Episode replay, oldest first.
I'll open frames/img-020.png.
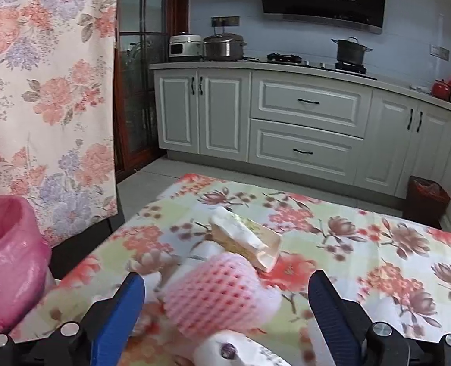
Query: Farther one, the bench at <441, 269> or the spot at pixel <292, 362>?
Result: the bench at <441, 269>
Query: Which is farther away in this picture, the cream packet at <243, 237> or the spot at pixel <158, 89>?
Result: the spot at pixel <158, 89>
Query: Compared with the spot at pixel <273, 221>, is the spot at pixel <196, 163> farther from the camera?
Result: yep
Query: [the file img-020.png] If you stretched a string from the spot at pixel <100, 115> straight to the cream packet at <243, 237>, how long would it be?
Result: 55.3 cm
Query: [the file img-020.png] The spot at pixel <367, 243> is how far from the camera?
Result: 35.0 cm
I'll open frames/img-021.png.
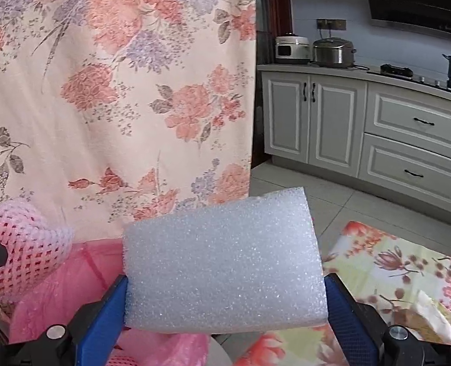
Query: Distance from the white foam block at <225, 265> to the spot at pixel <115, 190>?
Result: 36.7 cm
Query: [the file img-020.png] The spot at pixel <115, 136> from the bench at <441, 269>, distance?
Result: 204.4 cm
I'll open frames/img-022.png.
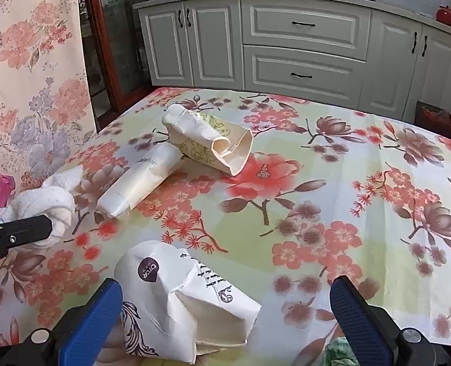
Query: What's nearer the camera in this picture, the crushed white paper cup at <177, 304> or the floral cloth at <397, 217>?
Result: the crushed white paper cup
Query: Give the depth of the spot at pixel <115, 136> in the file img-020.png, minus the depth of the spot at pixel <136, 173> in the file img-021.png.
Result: 146.7 cm
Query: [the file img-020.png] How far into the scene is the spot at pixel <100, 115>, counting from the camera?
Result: 64.7 cm
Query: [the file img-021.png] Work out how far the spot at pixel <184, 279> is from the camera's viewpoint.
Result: 10.1 cm
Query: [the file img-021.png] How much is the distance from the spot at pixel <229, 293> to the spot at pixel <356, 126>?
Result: 165.9 cm
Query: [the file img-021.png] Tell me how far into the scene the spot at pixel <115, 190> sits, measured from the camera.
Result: 41.7 cm
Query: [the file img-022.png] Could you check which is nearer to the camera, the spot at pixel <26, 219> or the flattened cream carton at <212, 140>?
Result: the spot at pixel <26, 219>
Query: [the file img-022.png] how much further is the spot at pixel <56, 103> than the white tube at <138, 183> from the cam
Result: 32.3 cm
